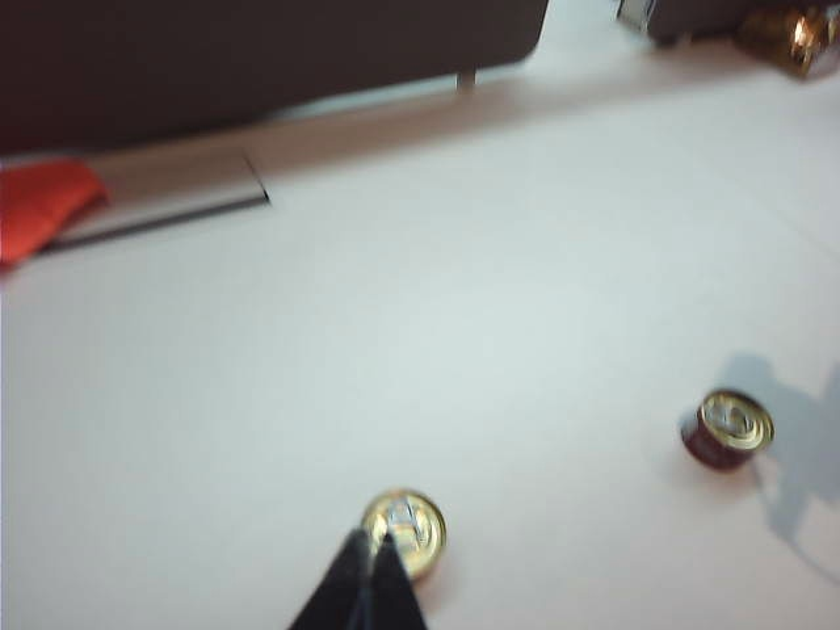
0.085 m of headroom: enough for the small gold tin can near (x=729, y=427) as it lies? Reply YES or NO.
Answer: YES
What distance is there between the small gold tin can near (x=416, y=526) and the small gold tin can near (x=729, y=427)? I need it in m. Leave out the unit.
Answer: 0.255
